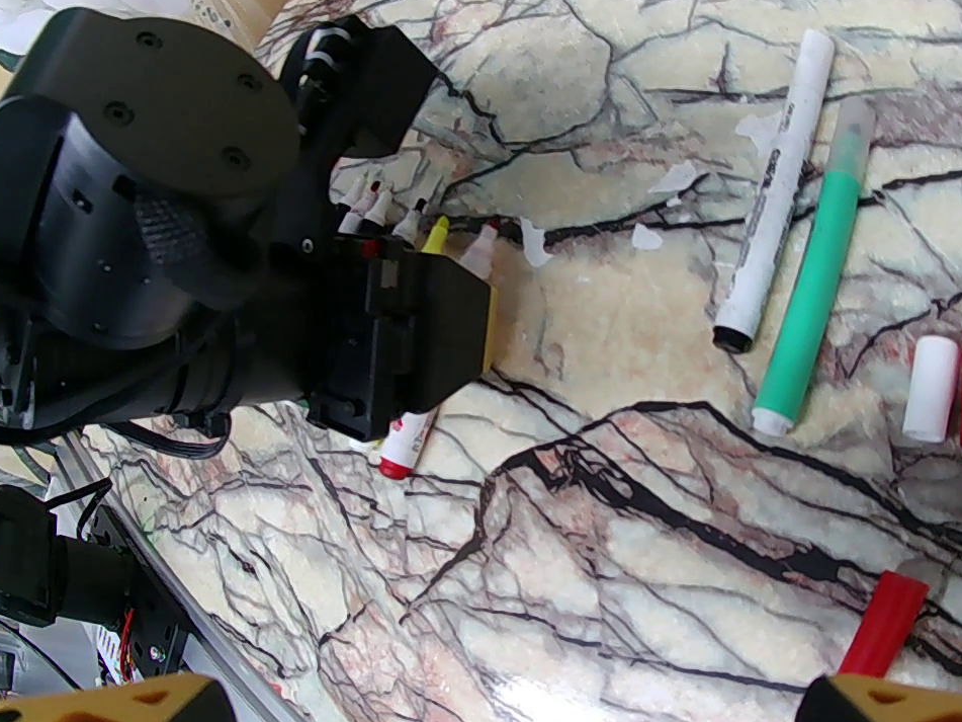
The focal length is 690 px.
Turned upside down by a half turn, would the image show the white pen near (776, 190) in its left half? yes
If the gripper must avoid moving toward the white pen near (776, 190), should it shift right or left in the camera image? left
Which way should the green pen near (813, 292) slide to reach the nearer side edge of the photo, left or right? right
